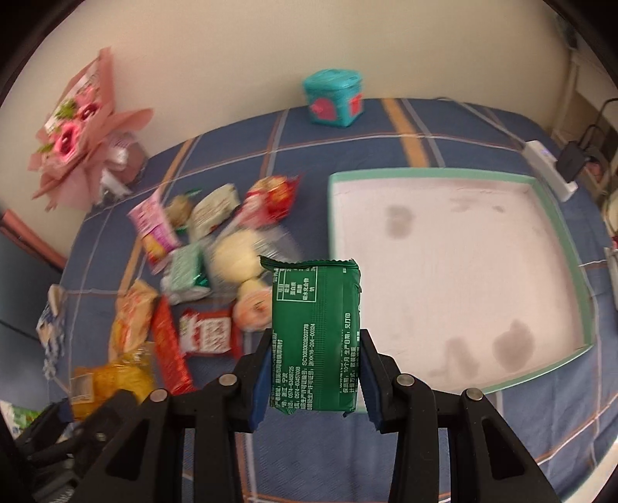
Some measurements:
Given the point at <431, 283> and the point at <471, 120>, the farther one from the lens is the point at <471, 120>.
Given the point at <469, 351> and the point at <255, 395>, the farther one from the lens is the point at <469, 351>.
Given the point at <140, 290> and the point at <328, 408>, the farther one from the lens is the point at <140, 290>.
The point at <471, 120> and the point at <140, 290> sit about 59cm from each other.
